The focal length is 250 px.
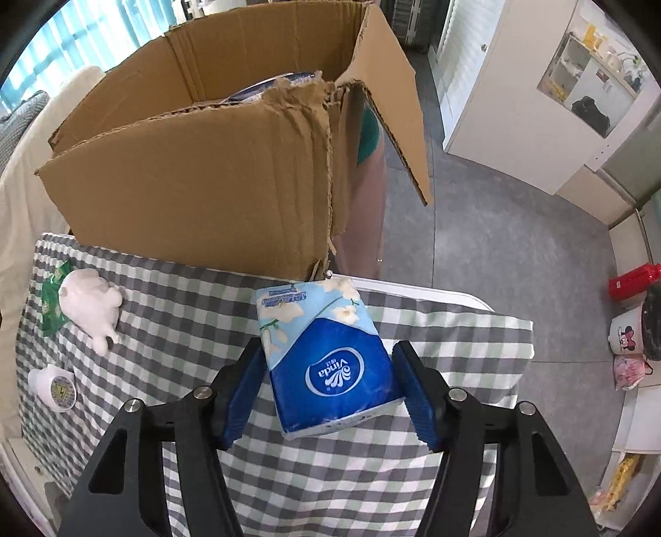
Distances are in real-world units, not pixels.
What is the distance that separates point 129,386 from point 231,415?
160mm

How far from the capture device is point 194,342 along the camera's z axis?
0.162m

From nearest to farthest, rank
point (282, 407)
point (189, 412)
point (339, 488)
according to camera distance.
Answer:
point (189, 412)
point (282, 407)
point (339, 488)

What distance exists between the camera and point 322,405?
0.091 meters

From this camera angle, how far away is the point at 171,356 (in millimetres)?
156

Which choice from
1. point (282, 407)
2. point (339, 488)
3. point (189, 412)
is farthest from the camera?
point (339, 488)

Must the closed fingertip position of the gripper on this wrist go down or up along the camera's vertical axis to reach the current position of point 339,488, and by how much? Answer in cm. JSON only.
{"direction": "down", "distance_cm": 12.0}

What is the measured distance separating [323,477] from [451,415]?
5.11 inches

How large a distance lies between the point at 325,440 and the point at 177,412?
0.121 m

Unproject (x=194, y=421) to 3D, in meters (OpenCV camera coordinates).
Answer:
(-0.042, 0.044, 0.058)

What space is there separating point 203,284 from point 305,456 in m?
0.148

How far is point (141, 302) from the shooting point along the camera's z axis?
0.165 m

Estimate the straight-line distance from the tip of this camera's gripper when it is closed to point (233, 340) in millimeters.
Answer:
81

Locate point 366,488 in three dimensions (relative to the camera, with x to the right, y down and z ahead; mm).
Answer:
(25, 159, 137)

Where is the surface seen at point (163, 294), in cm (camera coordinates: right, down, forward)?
(-13.6, 1.6, 17.0)

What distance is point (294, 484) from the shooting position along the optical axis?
134mm

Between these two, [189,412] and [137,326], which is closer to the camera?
[189,412]

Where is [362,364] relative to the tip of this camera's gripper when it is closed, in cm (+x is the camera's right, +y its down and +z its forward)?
(1.2, 0.2, -2.7)

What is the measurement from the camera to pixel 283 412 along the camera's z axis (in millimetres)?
89

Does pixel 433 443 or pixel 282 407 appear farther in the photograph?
pixel 282 407

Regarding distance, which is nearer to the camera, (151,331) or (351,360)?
(351,360)

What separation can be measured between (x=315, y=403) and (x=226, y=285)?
12.1 cm

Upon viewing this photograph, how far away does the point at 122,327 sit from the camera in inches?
6.16

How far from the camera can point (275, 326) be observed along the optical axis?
0.111 meters

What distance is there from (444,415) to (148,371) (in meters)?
0.201

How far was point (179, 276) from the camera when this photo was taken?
17.6 cm

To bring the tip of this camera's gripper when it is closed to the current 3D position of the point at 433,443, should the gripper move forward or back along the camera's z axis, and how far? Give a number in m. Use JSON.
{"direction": "back", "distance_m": 0.065}
